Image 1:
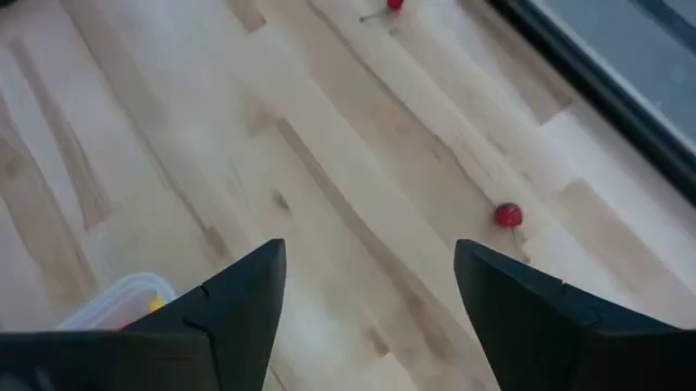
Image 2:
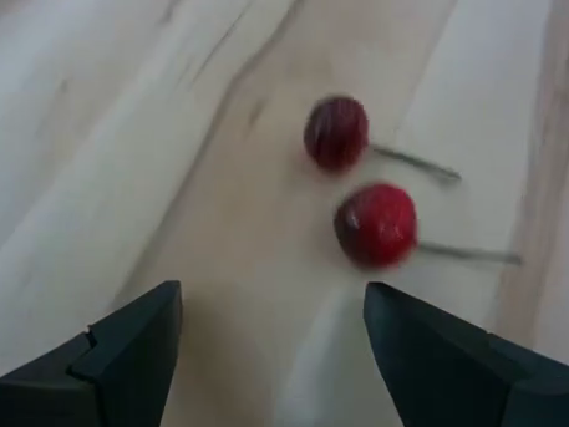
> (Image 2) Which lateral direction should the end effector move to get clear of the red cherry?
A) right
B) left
B)
